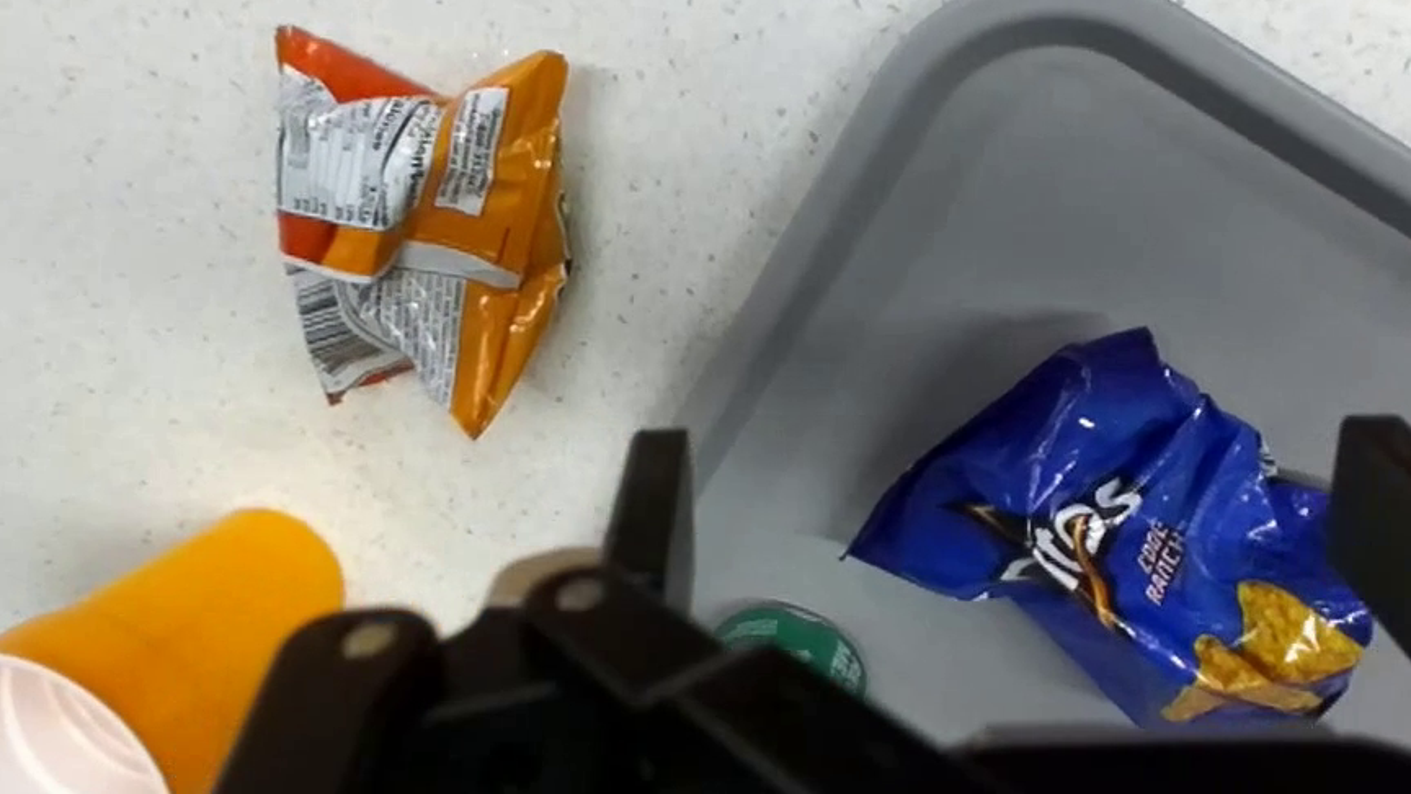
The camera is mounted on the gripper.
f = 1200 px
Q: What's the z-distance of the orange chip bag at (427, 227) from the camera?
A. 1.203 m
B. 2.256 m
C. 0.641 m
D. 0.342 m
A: D
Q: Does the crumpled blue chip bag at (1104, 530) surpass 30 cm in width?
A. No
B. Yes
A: A
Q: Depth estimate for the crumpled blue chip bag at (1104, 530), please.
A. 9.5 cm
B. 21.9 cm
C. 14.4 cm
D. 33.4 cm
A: D
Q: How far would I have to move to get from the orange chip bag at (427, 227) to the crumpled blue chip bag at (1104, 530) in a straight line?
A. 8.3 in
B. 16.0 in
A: A
